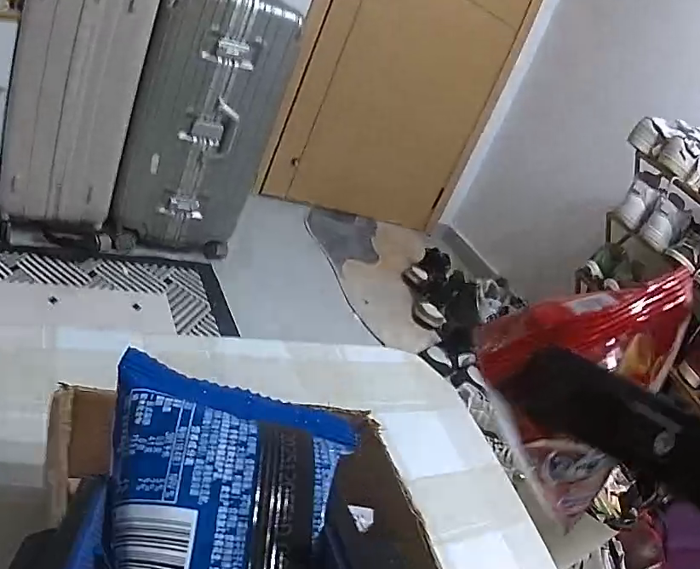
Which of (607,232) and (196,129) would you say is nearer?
(196,129)

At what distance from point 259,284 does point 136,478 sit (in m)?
1.748

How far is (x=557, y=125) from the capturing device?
2596mm

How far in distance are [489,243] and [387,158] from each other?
76.3 cm

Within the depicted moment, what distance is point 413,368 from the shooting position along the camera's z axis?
759 mm

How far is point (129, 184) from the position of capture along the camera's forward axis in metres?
1.551

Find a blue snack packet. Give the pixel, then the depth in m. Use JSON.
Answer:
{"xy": [217, 493], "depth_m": 0.107}

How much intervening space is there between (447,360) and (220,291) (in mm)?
901

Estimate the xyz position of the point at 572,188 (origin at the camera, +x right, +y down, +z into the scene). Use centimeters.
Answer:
(115.8, -50.5, 248.8)

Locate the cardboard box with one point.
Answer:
(404, 502)

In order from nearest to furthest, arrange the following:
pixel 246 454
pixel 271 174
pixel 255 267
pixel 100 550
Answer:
pixel 100 550 < pixel 246 454 < pixel 255 267 < pixel 271 174

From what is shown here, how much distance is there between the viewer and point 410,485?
55.5 cm

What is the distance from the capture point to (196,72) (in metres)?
1.429

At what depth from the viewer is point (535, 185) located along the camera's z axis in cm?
270.3

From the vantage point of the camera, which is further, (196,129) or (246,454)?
(196,129)

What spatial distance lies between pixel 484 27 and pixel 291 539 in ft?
9.362

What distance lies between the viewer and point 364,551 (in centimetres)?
9.4

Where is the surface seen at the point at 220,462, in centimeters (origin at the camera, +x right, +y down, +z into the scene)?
(-2.8, 4.0, 11.2)

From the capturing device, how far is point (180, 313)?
1512 mm
